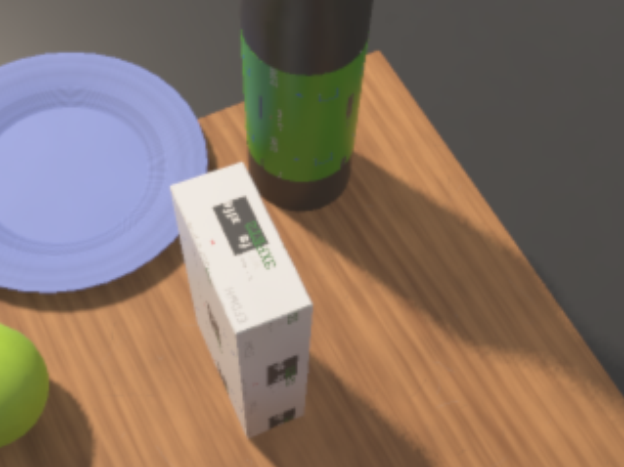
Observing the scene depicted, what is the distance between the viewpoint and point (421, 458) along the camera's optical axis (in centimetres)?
55.2

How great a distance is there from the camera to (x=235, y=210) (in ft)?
1.450

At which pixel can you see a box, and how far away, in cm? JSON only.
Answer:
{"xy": [245, 296], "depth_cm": 41.9}

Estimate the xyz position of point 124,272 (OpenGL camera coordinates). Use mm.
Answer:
(-125, -27, -595)

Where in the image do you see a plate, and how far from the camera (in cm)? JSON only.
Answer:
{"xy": [55, 170], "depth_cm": 64.6}

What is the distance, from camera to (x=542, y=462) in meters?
0.553

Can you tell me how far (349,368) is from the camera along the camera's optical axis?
1.908 feet

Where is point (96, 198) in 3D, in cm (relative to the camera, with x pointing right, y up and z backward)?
(-15.1, 2.4, -63.6)

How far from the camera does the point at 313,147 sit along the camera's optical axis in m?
0.573

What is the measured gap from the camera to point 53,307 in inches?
23.49

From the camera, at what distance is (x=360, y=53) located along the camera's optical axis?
522 mm

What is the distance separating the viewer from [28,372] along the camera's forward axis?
0.516 metres
